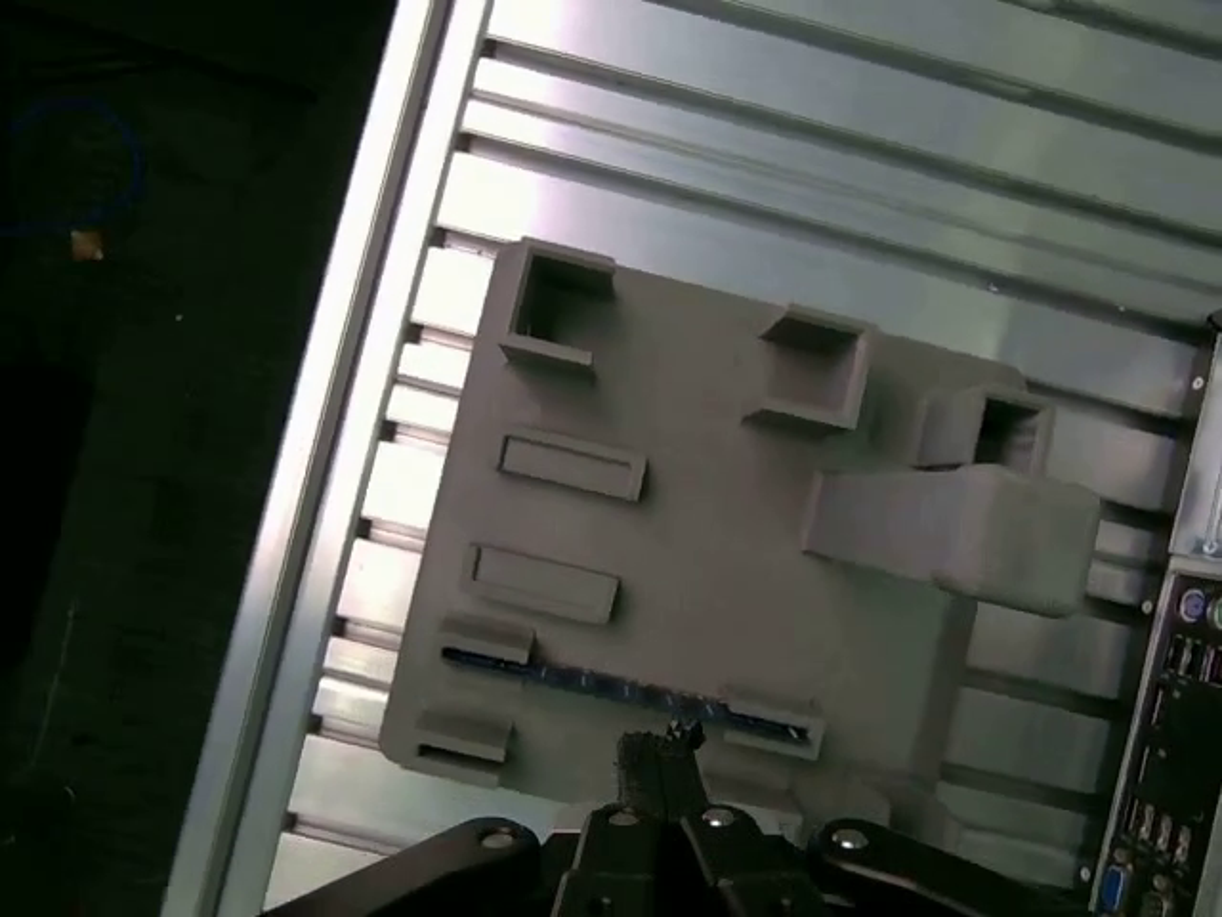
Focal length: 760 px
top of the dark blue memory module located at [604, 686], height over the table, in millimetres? 24 mm.
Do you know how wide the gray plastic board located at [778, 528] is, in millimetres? 215 mm.
